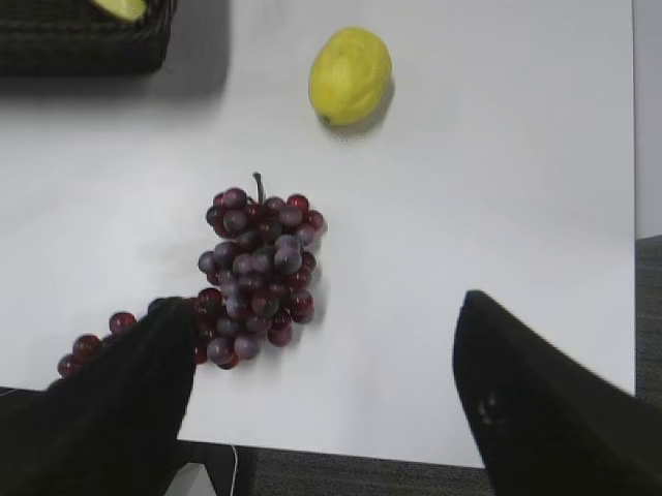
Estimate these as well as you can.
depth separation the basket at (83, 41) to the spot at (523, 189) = 0.099 metres
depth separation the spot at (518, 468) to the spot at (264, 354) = 0.308 metres
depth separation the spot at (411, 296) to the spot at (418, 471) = 0.682 metres
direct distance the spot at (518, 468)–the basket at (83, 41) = 0.358 metres
